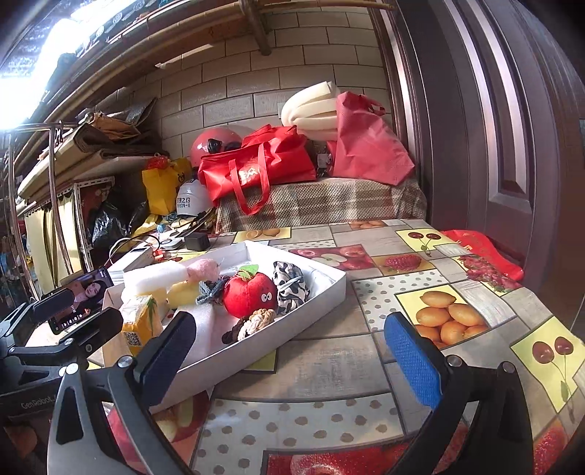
From the viewpoint of this photo, the spot at 183,235 is eighty-two centimetres away.
The spot at 406,191 appears at a camera distance of sixty-four centimetres.
From the lens, the spot at 377,224 is about fifty-eight centimetres away.
The spot at 240,196 lies at roughly seventy-two centimetres from the camera.
From the lens, the spot at 348,226 is about fifty-nine centimetres away.
